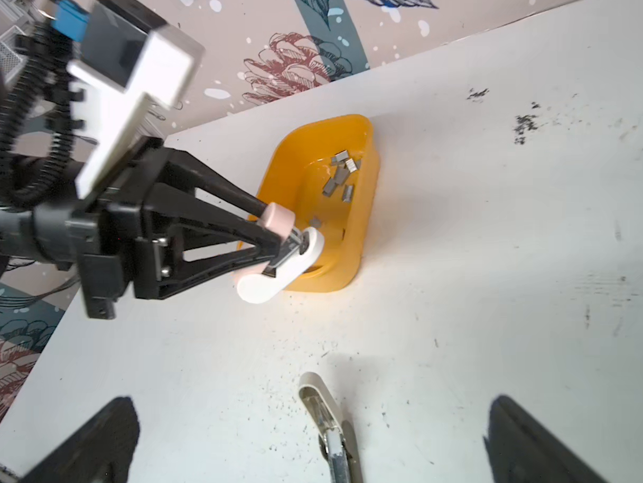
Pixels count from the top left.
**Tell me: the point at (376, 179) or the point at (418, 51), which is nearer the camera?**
the point at (376, 179)

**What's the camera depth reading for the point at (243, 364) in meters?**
0.453 m

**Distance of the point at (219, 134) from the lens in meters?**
0.801 m

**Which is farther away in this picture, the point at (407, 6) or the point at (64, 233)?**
the point at (407, 6)

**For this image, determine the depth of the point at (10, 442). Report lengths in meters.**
0.588 m

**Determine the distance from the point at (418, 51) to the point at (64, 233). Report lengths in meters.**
0.640 m

